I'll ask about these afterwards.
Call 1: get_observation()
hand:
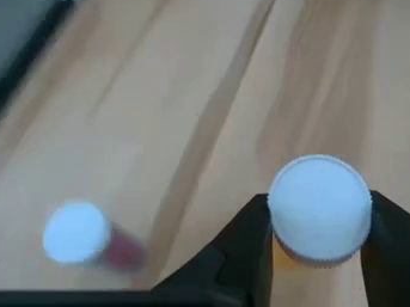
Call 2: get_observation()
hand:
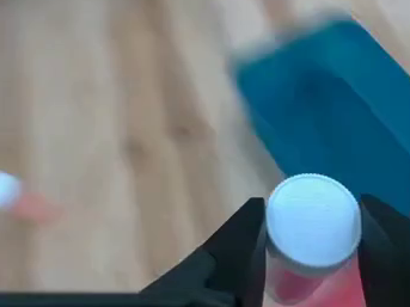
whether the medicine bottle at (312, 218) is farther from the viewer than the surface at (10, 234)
No.
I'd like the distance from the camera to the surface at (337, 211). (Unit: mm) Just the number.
99
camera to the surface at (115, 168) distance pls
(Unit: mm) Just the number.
379
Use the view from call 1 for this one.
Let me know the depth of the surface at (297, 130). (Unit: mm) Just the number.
237
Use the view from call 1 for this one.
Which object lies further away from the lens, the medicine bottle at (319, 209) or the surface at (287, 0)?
surface at (287, 0)
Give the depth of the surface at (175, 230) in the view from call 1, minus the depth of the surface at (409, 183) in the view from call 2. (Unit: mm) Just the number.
-115
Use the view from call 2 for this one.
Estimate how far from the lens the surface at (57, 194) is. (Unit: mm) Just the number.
373
